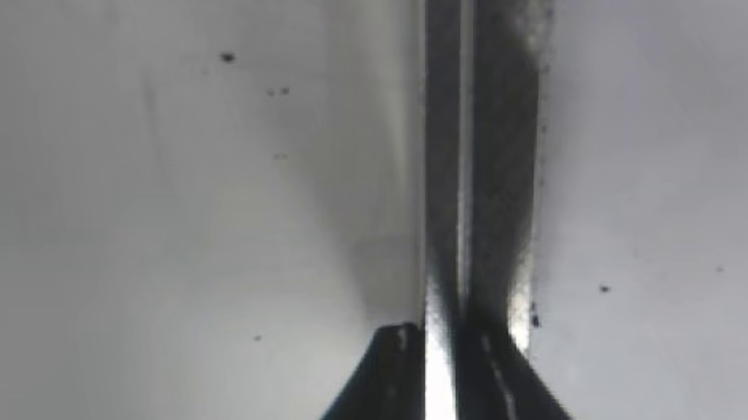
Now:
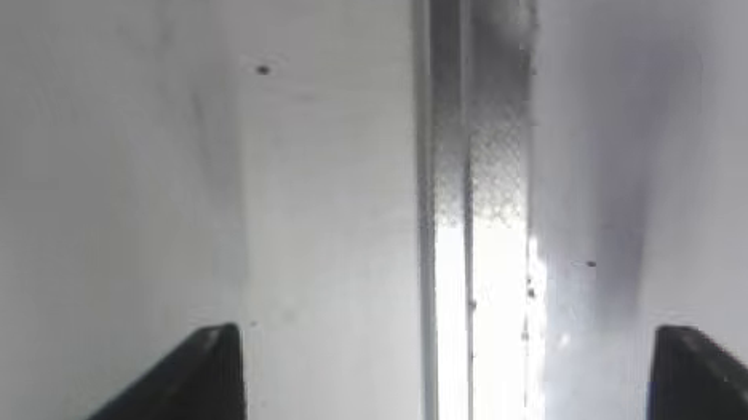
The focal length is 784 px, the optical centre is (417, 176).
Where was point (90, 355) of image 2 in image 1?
[13, 382]
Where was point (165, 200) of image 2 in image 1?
[95, 210]
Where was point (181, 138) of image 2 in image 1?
[112, 139]
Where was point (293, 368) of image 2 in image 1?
[246, 397]
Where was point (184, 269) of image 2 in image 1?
[119, 288]
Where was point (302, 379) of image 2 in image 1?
[257, 409]
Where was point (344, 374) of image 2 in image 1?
[304, 404]
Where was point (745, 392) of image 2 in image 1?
on the gripper
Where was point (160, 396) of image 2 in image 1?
on the gripper
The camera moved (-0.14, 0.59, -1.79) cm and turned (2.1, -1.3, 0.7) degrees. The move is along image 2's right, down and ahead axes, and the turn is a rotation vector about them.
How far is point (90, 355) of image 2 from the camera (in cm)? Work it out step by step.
Match in image 1: (13, 382)
Lens distortion: small
Corrected for the turn = (13, 382) rotated by (-2.1, 1.3, -0.7) degrees = (34, 415)
Shift in y = 415 − 355 = 60 px
Pixels from centre = 415 − 176 = 239 px
Depth = (focal length × move down − pixels from centre × move ahead) / shift = (784 × 0.59 − 239 × (-1.79)) / 60 = (462.56 − (-427.81)) / 60 = 890.37 / 60 = 14.8 cm
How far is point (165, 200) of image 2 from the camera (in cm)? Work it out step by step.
Match in image 1: (95, 210)
Lens distortion: small
Corrected for the turn = (95, 210) rotated by (-2.1, 1.3, -0.7) degrees = (115, 242)
Shift in x = 115 − 165 = -50 px
Pixels from centre = 115 − 417 = -302 px
Depth = (focal length × move right − pixels from centre × move ahead) / shift = (784 × (-0.14) − (-302) × (-1.79)) / (-50) = (-109.76 − 540.58) / (-50) = -650.34 / (-50) = 13.0 cm
